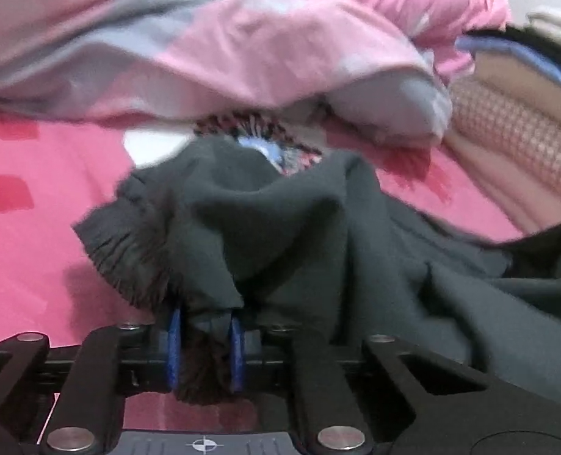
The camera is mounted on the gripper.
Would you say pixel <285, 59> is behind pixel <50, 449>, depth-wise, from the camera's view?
Yes.
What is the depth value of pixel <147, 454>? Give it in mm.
Approximately 61 millimeters.
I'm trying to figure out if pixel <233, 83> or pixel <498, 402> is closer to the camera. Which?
Pixel <498, 402>.
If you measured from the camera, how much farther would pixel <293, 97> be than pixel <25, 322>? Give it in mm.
Approximately 228 millimeters.
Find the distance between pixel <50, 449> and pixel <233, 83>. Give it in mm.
Approximately 379 millimeters.
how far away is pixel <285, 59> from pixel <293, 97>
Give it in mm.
Approximately 38 millimeters.
